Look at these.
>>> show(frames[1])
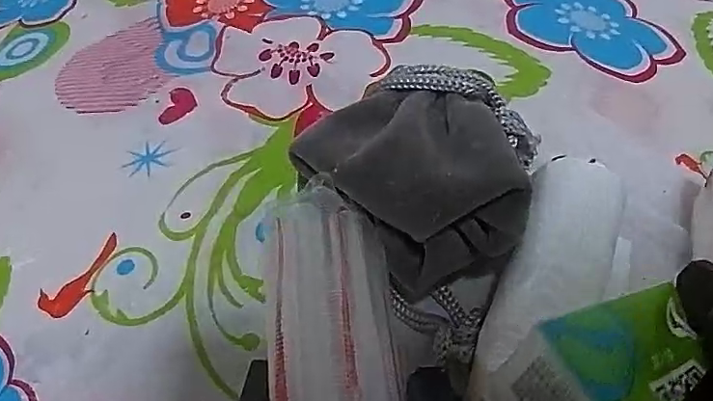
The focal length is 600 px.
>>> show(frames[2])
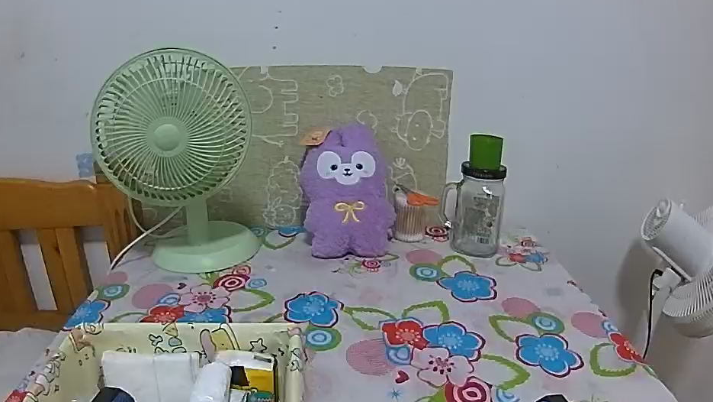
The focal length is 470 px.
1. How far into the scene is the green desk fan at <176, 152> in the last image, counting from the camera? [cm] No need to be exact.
Close to 56cm.
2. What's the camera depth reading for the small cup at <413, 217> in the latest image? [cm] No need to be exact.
Roughly 76cm from the viewpoint.
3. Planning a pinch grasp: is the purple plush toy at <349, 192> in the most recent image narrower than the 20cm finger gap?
yes
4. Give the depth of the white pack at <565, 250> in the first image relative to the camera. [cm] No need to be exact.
It's 13cm away.
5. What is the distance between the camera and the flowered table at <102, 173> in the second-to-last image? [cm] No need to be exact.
I'd say 18cm.
